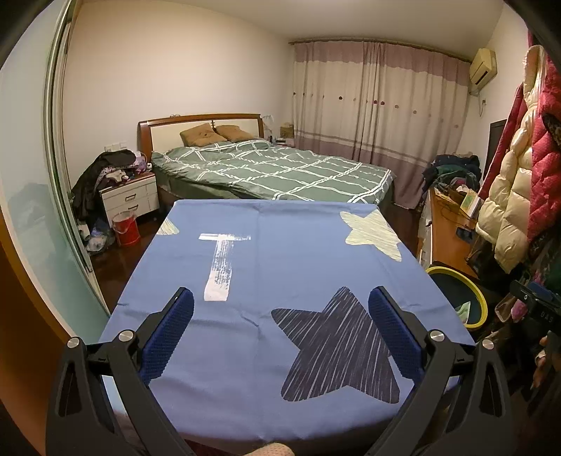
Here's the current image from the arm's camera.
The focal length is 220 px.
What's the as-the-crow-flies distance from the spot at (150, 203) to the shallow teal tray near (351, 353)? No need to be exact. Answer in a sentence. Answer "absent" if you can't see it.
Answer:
absent
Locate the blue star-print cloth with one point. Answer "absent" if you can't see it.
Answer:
(281, 253)
